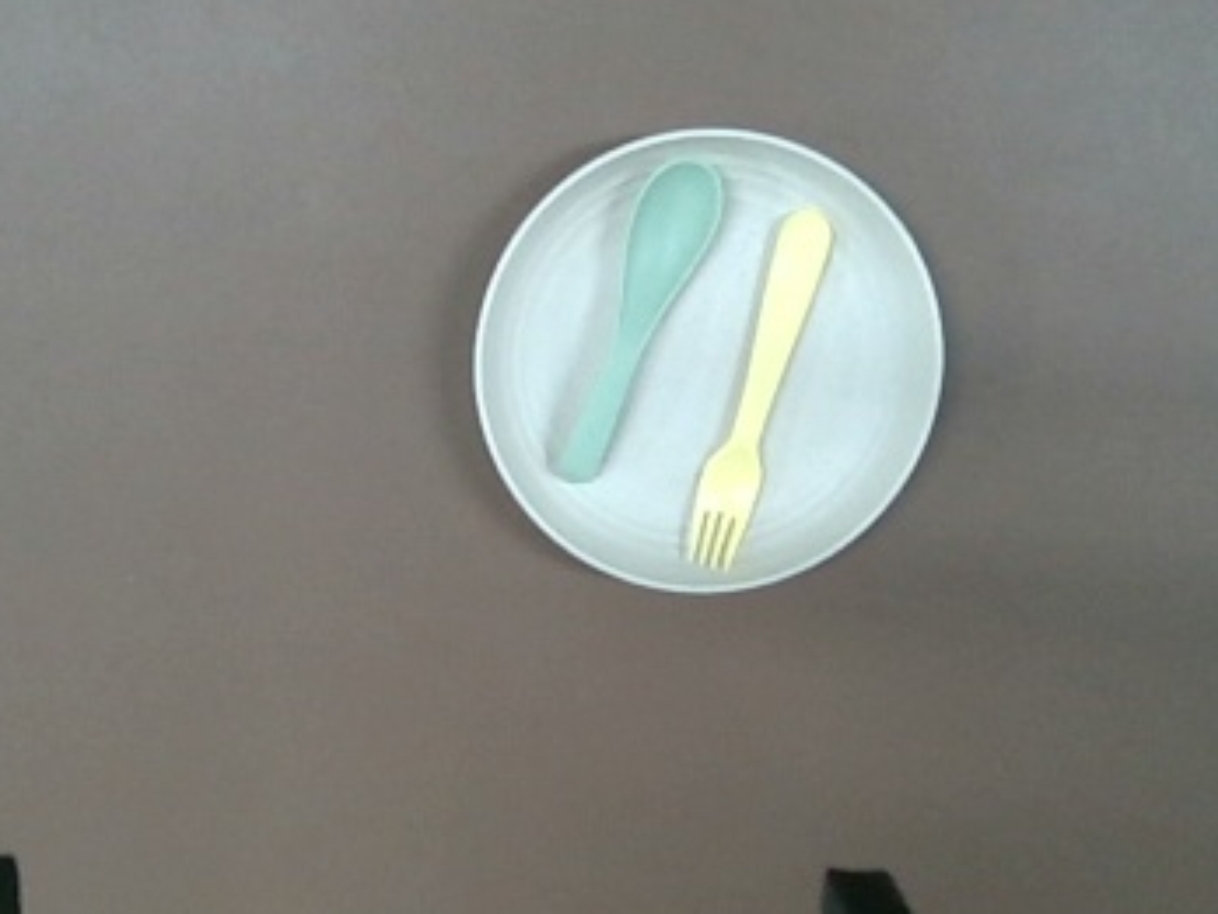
Is a gripper opening of 3.4 inches wide enough to fit around the round pale plate seen at (876, 330)?
1) No
2) Yes
Answer: 1
If the camera stays put, does the round pale plate seen at (876, 330) need to go right or left to end up horizontally centred?
1) right
2) left
Answer: 2
The muted-green spoon seen at (638, 313) doesn't move. Which way, right or left, does the round pale plate seen at (876, 330) need to travel in the image to reach it?
1) right
2) left
Answer: 2
What should the robot do to move the pale-yellow fork seen at (757, 383) to where the muted-green spoon seen at (638, 313) is? Give the distances along the camera's left/right, up/down and forward/back.
1) left by 2 inches, down by 1 inch, back by 0 inches
2) right by 2 inches, down by 1 inch, back by 0 inches
3) left by 2 inches, up by 1 inch, back by 0 inches
4) right by 2 inches, up by 1 inch, back by 0 inches
Answer: 3
